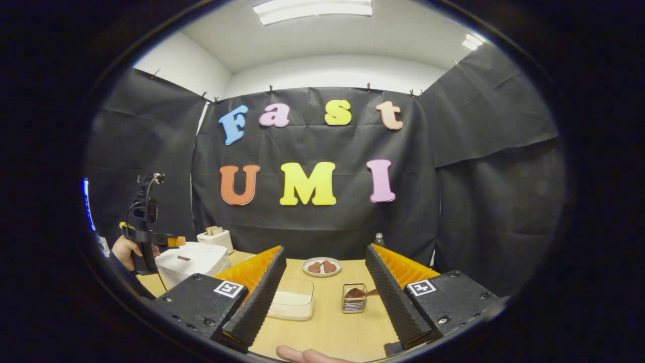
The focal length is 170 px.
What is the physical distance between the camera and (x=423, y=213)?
933 millimetres

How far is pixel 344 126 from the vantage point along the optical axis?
103.7 centimetres

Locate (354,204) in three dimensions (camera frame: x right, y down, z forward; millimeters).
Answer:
(186, 134, 968)

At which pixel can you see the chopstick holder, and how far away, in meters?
[353, 301], 0.344 meters

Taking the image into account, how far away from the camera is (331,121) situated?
1.04 metres

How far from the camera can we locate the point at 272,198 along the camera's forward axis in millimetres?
990

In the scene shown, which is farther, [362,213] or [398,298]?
[362,213]

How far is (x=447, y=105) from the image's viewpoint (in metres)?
0.73

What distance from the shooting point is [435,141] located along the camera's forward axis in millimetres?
934

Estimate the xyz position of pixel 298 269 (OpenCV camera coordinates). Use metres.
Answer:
(-0.127, 0.478, 0.704)

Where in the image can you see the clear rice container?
(293, 301)

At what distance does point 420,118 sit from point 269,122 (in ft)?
3.73

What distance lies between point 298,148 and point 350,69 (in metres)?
1.35

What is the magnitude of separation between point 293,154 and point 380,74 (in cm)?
148.5

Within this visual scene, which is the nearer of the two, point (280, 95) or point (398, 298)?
point (398, 298)

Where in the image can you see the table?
(327, 327)

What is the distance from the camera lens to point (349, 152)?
102.4 centimetres

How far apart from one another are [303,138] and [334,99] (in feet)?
1.41

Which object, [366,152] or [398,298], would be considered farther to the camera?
[366,152]

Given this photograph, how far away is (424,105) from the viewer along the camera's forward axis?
98.1 cm
